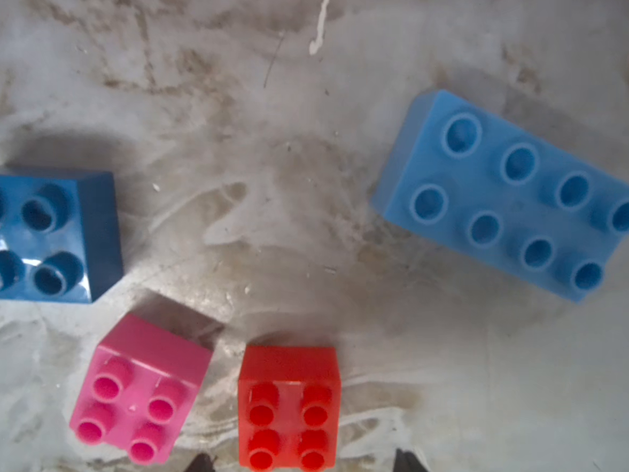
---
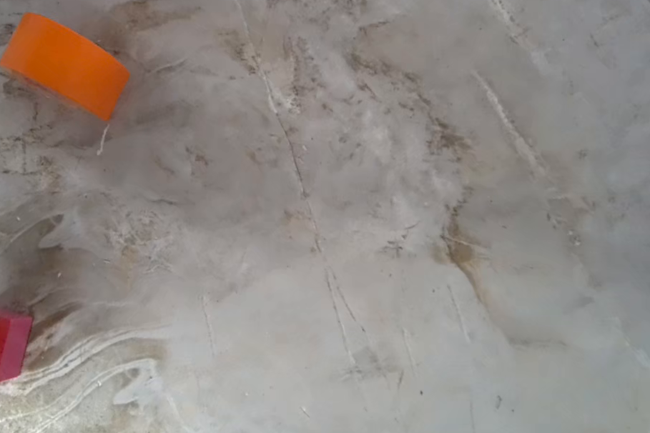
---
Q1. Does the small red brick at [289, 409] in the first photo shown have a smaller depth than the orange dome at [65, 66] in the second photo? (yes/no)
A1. Yes

